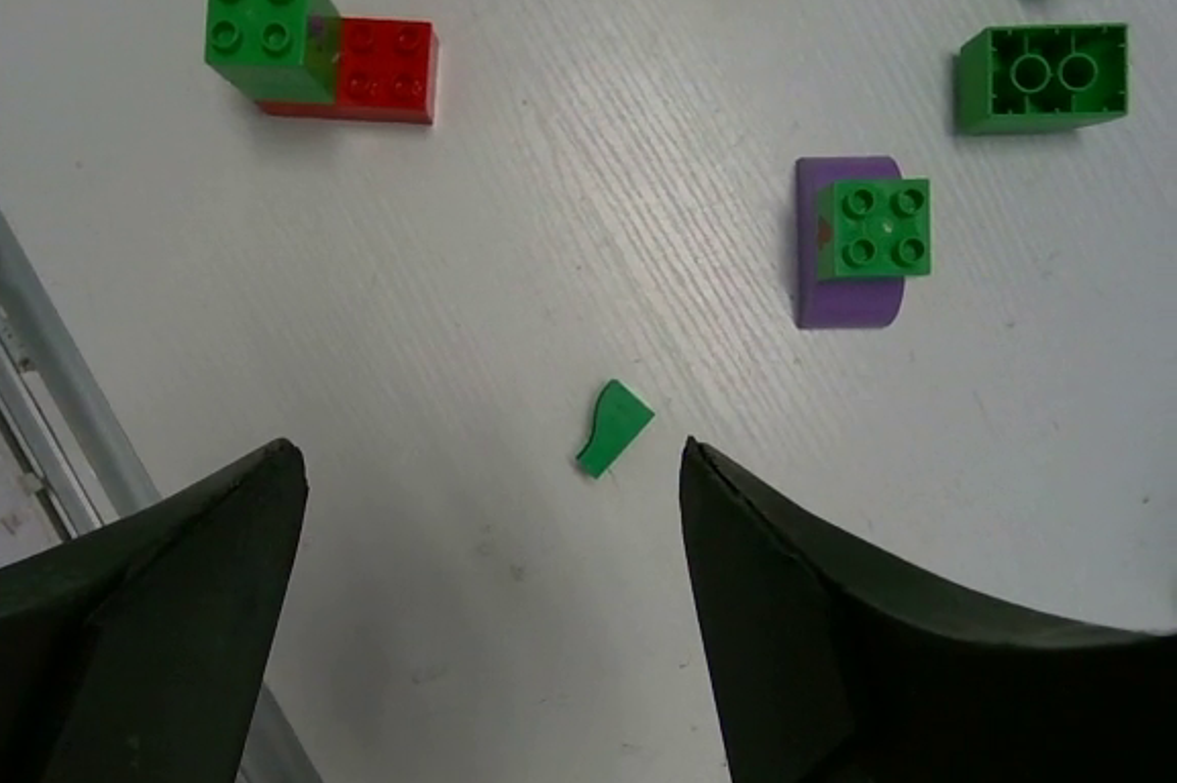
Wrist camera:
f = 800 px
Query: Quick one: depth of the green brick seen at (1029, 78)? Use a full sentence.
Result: In this image, the depth of the green brick seen at (1029, 78) is roughly 278 millimeters.
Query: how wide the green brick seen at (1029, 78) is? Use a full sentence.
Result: A gripper closing on the green brick seen at (1029, 78) needs an opening of about 35 millimeters.
